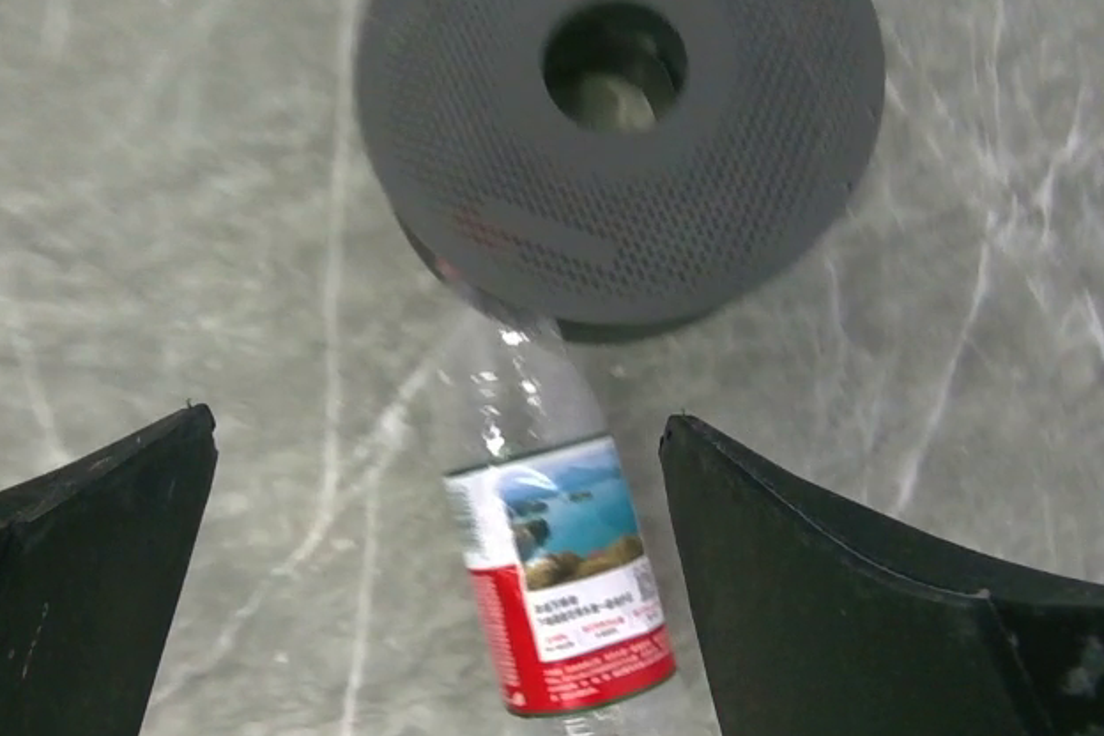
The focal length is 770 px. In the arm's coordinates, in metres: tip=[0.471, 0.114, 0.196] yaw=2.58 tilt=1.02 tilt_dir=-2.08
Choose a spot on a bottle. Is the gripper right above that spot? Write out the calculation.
Bottle: at (540, 501)
Spot straight below the gripper: (488, 437)
Offset right in the image ≈ 0.022 m
Offset up in the image ≈ -0.024 m
Image right, in the arm's axes = (cos(yaw), sin(yaw)) = (cos(2.58), sin(2.58)) = (-0.846, 0.533)
Image up, in the arm's axes = (-sin(yaw), cos(yaw)) = (-0.533, -0.846)
Move = offset right × image right + offset up × image up = 0.022 × (-0.846, 0.533) + (-0.024) × (-0.533, -0.846) = (-0.006, 0.032) m
Goal = tip + move = (0.471, 0.114) + (-0.006, 0.032) = (0.465, 0.146) m
Length of the move = √((-0.006)² + 0.032²) = 0.033 m
Lined up (within 0.02 m)? 0.033 ≥ 0.02, so no
